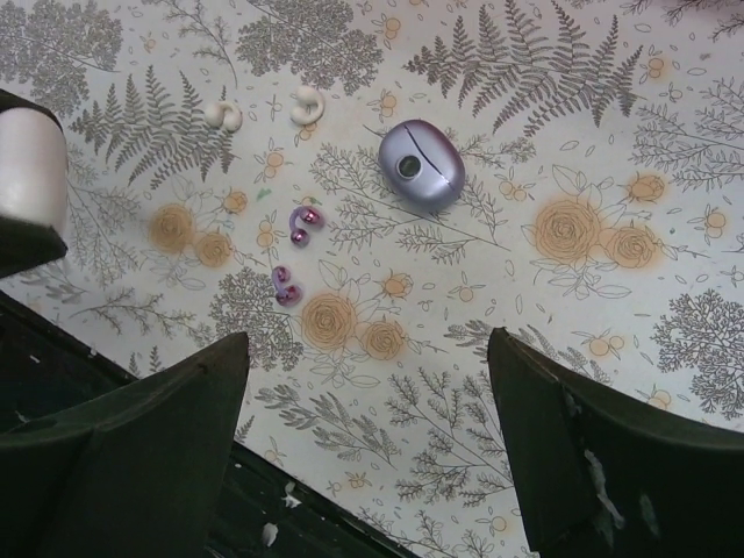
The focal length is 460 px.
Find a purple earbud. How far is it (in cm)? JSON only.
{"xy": [287, 295], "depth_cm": 31.5}
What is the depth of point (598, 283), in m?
0.292
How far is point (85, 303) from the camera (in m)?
0.364
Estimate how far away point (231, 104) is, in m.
0.349
